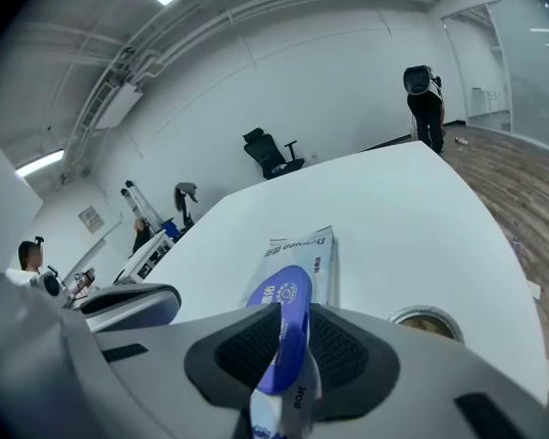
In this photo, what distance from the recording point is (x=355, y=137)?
2238mm

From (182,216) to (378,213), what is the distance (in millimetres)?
3523

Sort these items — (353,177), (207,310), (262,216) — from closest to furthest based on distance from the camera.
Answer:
(207,310), (353,177), (262,216)

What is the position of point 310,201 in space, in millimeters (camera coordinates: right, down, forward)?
(79, -40, 330)

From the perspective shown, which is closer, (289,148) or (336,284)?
(336,284)

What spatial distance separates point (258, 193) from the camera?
573mm

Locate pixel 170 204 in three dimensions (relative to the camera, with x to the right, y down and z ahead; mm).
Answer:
(-2122, -316, 2900)

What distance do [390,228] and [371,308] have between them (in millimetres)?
110

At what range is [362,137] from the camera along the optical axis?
2.223 metres

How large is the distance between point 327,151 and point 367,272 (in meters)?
2.676

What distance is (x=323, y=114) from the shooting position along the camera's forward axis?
6.893ft

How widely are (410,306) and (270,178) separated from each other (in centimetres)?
228.5

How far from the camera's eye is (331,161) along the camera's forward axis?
0.468 m

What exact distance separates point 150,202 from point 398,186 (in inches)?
154.72

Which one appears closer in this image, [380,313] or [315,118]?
[380,313]

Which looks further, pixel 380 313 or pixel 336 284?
pixel 336 284

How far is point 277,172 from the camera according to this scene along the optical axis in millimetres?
2279

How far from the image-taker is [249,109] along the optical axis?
2.106 metres

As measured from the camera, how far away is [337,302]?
133 millimetres

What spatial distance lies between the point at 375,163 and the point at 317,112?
2.384 meters

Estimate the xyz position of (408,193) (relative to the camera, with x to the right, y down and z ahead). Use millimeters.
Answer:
(212, -45, 191)

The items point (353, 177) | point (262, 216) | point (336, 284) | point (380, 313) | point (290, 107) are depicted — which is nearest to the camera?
point (380, 313)

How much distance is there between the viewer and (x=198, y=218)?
3.053 m
